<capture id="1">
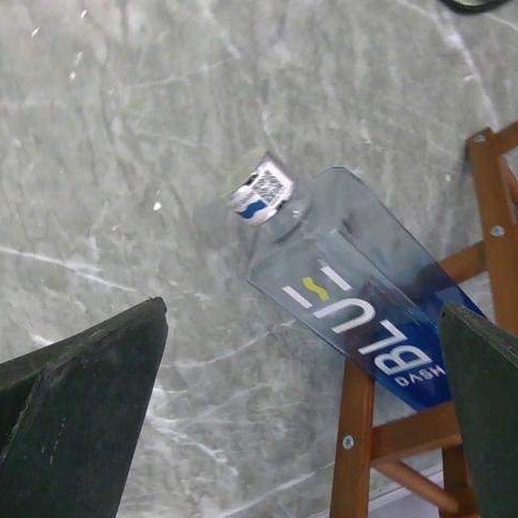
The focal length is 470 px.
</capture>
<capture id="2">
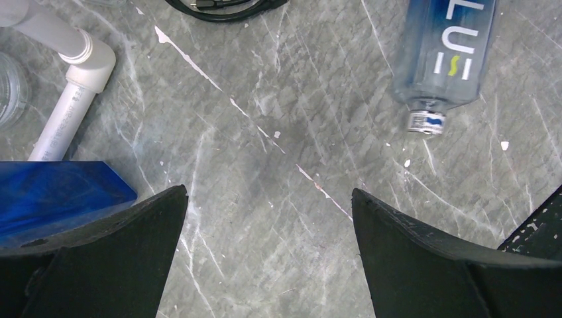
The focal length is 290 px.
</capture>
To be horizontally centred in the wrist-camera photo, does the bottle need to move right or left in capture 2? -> right
